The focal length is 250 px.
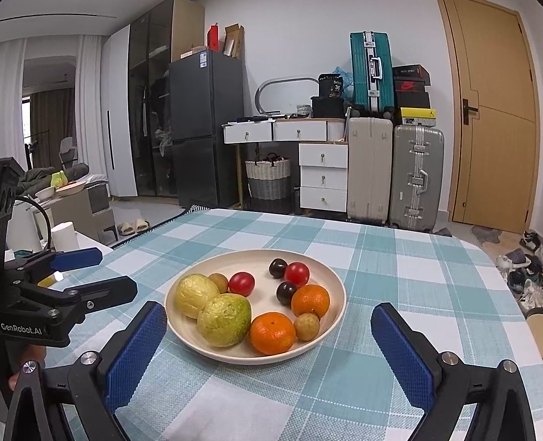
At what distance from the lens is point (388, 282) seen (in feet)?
1.02

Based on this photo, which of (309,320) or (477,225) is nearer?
(309,320)

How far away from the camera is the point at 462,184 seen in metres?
2.10

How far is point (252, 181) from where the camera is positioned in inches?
90.93

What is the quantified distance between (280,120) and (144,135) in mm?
1865

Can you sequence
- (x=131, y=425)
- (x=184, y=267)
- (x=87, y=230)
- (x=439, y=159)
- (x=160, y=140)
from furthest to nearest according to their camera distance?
1. (x=160, y=140)
2. (x=439, y=159)
3. (x=87, y=230)
4. (x=184, y=267)
5. (x=131, y=425)

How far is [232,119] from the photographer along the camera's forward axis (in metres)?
2.44

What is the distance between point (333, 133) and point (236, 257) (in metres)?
1.89

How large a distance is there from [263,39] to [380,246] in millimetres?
2688

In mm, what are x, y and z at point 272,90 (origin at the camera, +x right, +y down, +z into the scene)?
(9, -1389, 2388)

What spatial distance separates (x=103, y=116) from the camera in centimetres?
280.8

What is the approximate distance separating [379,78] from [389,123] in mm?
386

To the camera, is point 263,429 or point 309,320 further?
point 309,320

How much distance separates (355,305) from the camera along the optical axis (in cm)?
27.0

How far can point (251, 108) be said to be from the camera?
2.55 meters

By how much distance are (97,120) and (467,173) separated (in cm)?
477.1

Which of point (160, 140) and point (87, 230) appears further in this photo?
point (160, 140)

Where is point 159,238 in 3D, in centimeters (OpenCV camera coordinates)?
(-23.9, 3.6, 49.0)

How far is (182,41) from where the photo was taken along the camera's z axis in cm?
214.6

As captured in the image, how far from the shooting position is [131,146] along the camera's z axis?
112.93 inches

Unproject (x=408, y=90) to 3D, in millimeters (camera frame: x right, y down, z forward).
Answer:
(1146, -1117, 1654)

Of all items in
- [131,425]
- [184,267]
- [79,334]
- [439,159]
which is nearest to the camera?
[131,425]

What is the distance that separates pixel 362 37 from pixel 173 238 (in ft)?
6.75
